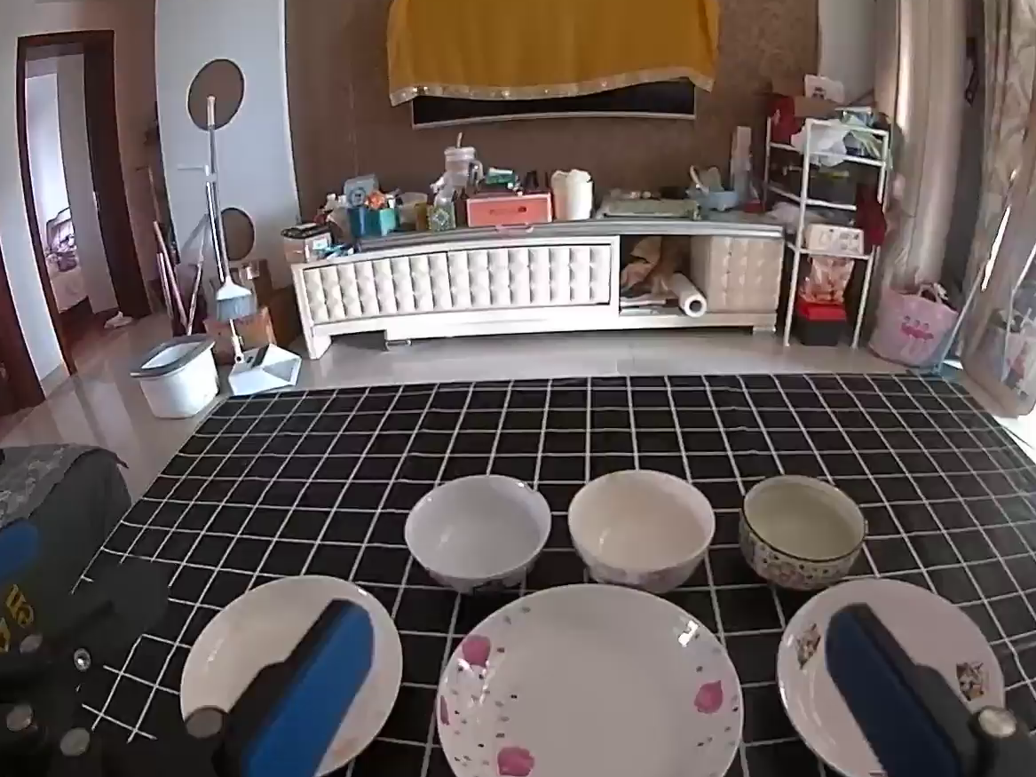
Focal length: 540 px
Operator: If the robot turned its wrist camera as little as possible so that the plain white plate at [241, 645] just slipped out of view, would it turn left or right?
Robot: right
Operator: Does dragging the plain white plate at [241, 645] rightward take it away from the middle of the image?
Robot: no
